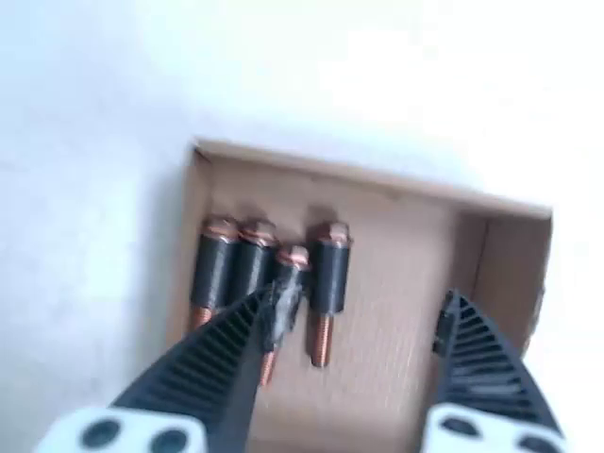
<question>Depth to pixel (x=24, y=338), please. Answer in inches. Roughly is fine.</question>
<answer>Pixel (x=24, y=338) has a depth from the camera of 9 in.</answer>
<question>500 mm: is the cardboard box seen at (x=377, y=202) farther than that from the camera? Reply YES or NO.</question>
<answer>NO</answer>
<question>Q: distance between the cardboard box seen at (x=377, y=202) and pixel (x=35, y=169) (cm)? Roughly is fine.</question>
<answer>Pixel (x=35, y=169) lies at a distance from the cardboard box seen at (x=377, y=202) of about 18 cm.</answer>
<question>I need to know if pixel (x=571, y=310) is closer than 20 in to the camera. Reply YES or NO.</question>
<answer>YES</answer>
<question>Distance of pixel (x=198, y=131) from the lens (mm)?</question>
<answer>In camera coordinates, pixel (x=198, y=131) has a depth of 222 mm.</answer>
